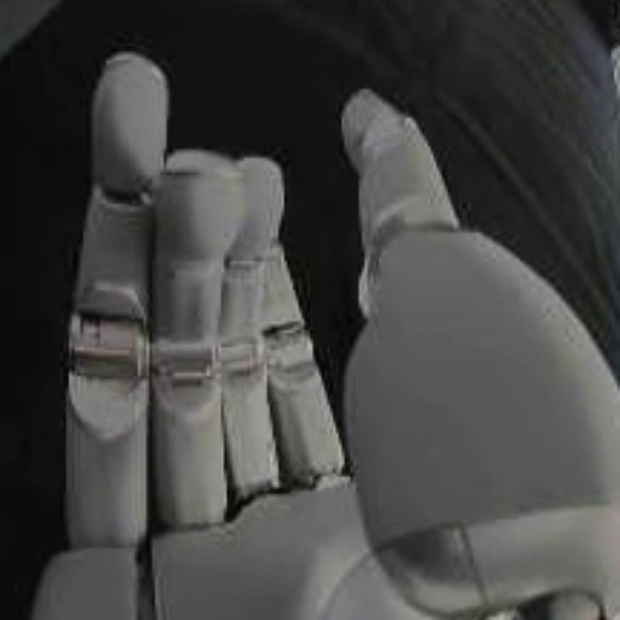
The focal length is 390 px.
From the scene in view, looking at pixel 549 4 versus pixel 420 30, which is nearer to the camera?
pixel 420 30

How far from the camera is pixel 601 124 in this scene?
151.3 centimetres

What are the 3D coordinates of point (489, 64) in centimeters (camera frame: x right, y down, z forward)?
(59.4, -65.3, 109.5)

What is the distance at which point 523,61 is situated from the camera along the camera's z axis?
4.031 feet

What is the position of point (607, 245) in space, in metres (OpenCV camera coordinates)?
(1.167, -0.182, 1.236)

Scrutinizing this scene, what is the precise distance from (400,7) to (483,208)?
20.44 inches

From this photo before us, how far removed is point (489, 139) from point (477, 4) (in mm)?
550

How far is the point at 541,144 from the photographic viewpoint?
113.7 centimetres

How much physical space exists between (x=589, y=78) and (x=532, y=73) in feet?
2.638

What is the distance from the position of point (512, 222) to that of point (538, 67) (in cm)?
78.3

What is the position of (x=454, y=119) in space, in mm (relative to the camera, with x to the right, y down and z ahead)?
(387, -409, 940)

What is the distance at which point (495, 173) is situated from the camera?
972 millimetres

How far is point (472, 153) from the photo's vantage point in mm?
942

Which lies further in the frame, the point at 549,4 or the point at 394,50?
the point at 549,4

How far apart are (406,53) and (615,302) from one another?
1.076 meters

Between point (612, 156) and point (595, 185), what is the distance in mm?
433

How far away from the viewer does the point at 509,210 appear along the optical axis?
0.962 m

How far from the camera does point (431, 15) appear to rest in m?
1.004

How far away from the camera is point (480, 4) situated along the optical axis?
1.176 m

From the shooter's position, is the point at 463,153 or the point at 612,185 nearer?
the point at 463,153

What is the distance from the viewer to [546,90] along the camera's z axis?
4.167ft
